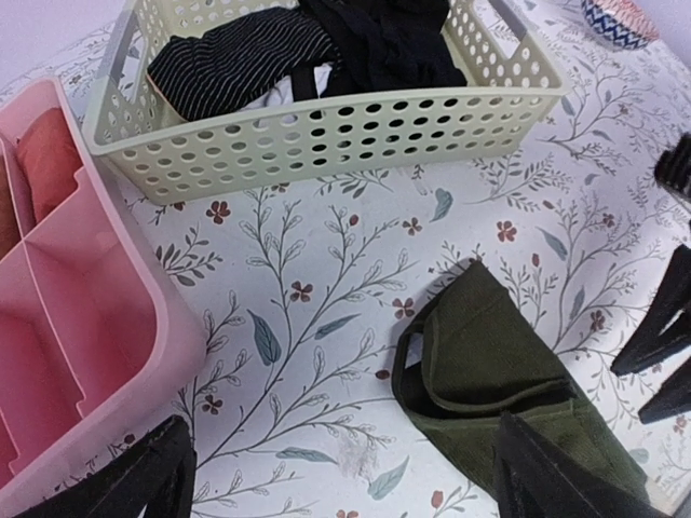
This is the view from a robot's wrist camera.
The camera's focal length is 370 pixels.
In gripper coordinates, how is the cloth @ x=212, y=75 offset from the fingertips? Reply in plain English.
9.3 cm left, 10.3 cm up and 19.7 cm forward in the gripper frame.
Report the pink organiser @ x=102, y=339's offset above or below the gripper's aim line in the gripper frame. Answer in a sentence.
The gripper's vertical error to the pink organiser @ x=102, y=339, expressed in its own frame, is 3.8 cm down.
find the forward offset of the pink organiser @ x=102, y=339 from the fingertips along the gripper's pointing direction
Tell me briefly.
Roughly 8.1 cm.
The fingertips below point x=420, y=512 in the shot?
No.
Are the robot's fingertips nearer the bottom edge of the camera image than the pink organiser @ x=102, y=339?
Yes.
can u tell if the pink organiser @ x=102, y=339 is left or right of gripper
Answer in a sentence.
I'd say left.
